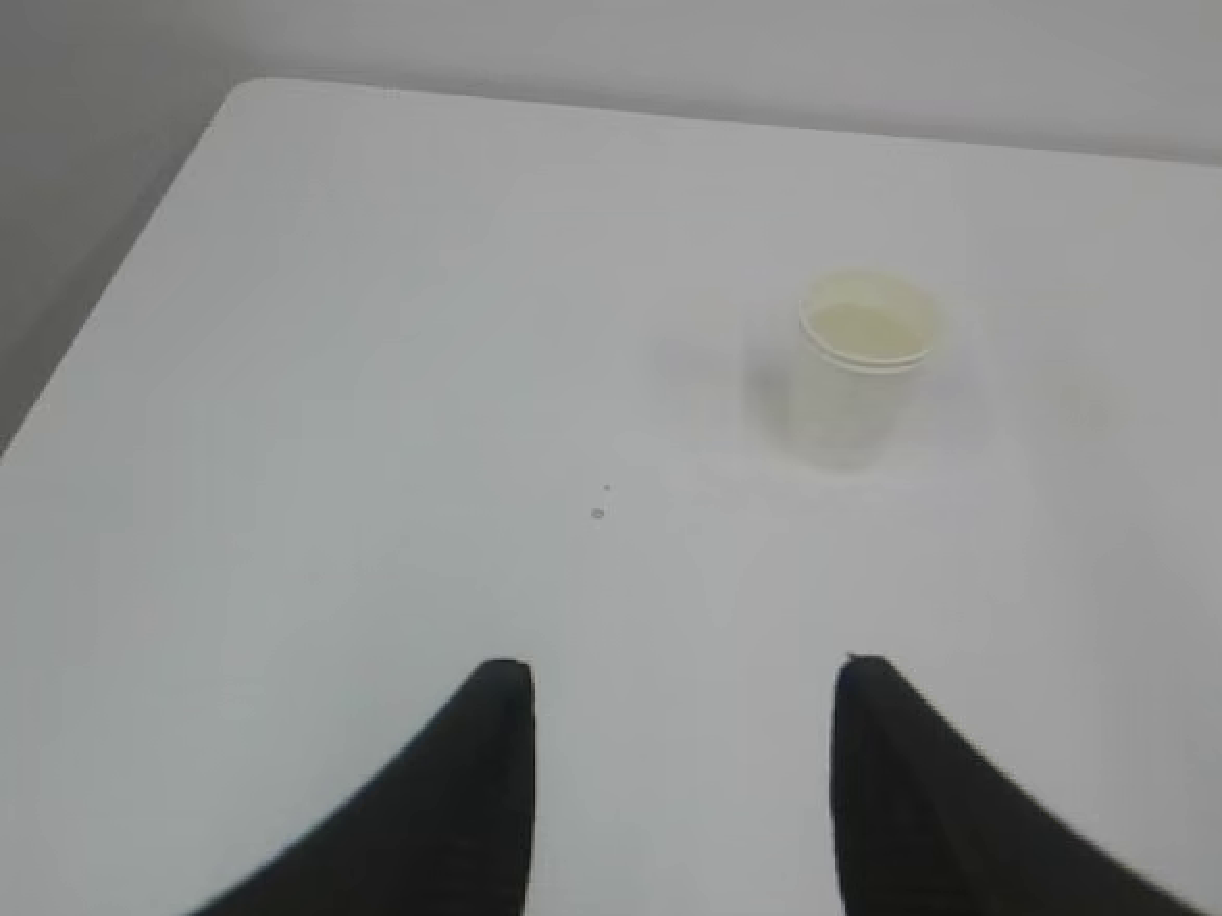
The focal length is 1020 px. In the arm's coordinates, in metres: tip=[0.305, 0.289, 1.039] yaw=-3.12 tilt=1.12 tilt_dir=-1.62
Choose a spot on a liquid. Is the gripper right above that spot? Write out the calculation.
Liquid: at (858, 332)
Where the gripper would land: below the picture
Offset right in the picture: about 0.120 m
Offset up in the picture: about 0.341 m
Picture right, in the arm's axes = (cos(yaw), sin(yaw)) = (cos(-3.12), sin(-3.12)) = (-1.000, -0.022)
Picture up, in the arm's axes = (-sin(yaw), cos(yaw)) = (0.022, -1.000)
Move = offset right * picture right + offset up * picture up = 0.120 * (-1.000, -0.022) + 0.341 * (0.022, -1.000) = (-0.112, -0.344) m
New position = tip + move = (0.305, 0.289) + (-0.112, -0.344) = (0.193, -0.055) m
Length of the move = sqrt((-0.112)^2 + (-0.344)^2) = 0.362 m
Lined up (within 0.02 m)? 0.362 >= 0.02, so no
